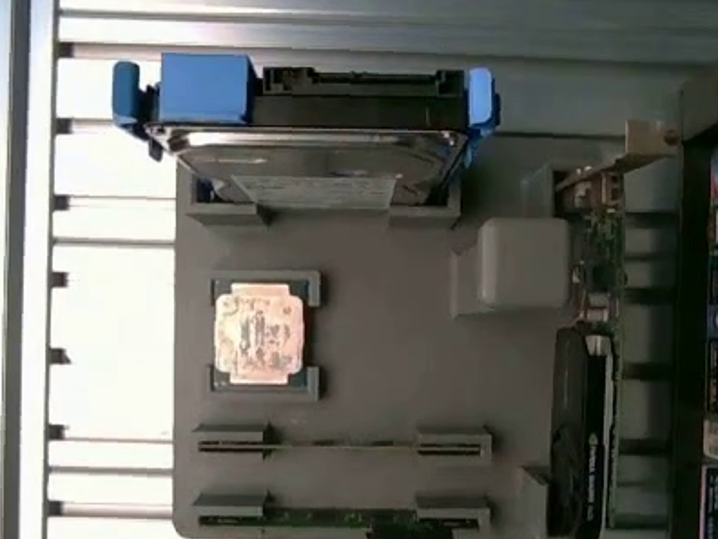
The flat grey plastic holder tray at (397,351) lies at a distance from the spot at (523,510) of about 10.2 cm.
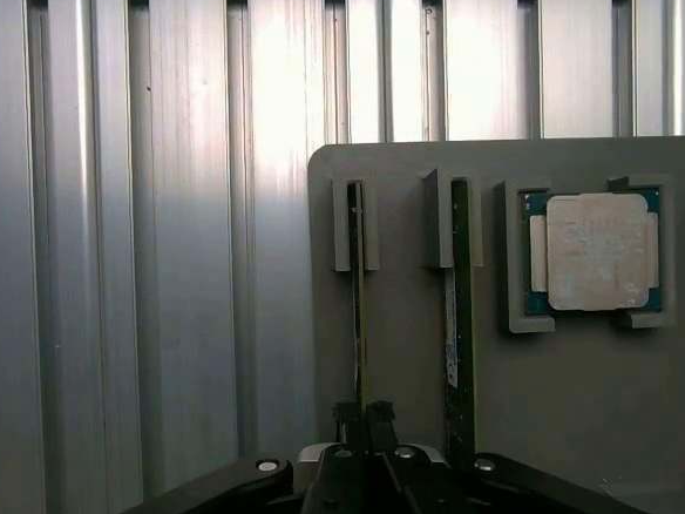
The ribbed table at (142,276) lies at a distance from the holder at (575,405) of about 18.3 cm.
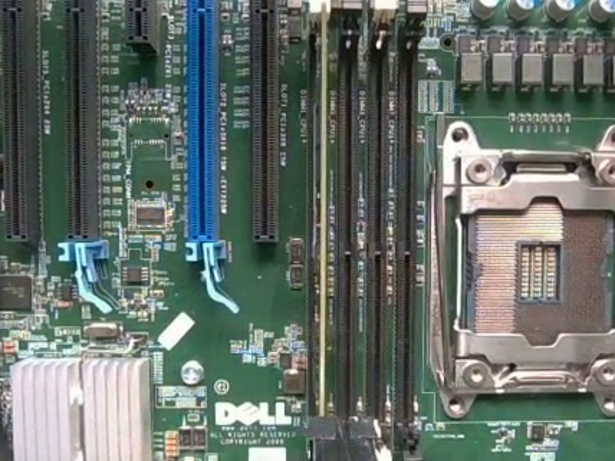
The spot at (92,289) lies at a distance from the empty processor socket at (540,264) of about 15.7 cm.
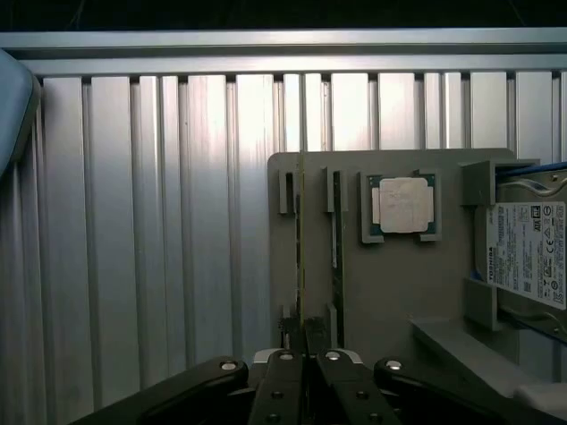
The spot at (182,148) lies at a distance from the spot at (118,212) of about 7.6 cm.
